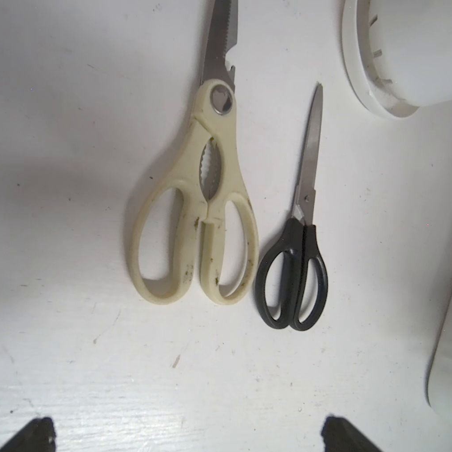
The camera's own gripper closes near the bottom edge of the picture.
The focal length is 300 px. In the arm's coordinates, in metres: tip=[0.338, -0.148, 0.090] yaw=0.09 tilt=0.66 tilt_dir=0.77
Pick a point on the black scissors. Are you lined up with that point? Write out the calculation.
Black scissors: at (296, 243)
Going straight down, the gripper lands at: (116, 351)
Offset right in the picture ≈ 0.125 m
Offset up in the picture ≈ 0.054 m
Picture right, in the arm's axes = (cos(yaw), sin(yaw)) = (cos(0.09), sin(0.09)) = (0.996, 0.090)
Picture up, in the arm's axes = (-sin(yaw), cos(yaw)) = (-0.090, 0.996)
Move = offset right × picture right + offset up × picture up = 0.125 × (0.996, 0.090) + 0.054 × (-0.090, 0.996) = (0.120, 0.065) m
Target = tip + move = (0.338, -0.148) + (0.120, 0.065) = (0.458, -0.083) m
Distance to move = √(0.120² + 0.065²) = 0.136 m
Lined up (within 0.02 m)? 0.136 ≥ 0.02, so no
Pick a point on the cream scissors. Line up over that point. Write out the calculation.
Cream scissors: at (213, 115)
Going straight down, the gripper lands at: (116, 351)
Offset right in the picture ≈ 0.053 m
Offset up in the picture ≈ 0.122 m
Picture right, in the arm's axes = (cos(yaw), sin(yaw)) = (cos(0.09), sin(0.09)) = (0.996, 0.090)
Picture up, in the arm's axes = (-sin(yaw), cos(yaw)) = (-0.090, 0.996)
Move = offset right × picture right + offset up × picture up = 0.053 × (0.996, 0.090) + 0.122 × (-0.090, 0.996) = (0.042, 0.126) m
Target = tip + move = (0.338, -0.148) + (0.042, 0.126) = (0.380, -0.022) m
Distance to move = √(0.042² + 0.126²) = 0.133 m
Lined up already (within 0.02 m)? 0.133 ≥ 0.02, so no
